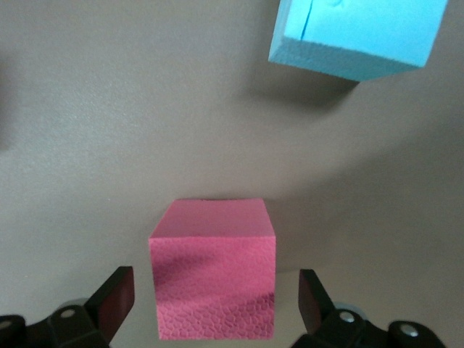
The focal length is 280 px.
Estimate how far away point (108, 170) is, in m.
0.183
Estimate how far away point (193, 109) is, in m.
0.174
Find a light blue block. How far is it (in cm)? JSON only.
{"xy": [359, 37], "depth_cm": 10.9}
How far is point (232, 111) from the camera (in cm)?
17.4
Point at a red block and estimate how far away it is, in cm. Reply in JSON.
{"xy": [213, 268], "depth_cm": 13.5}
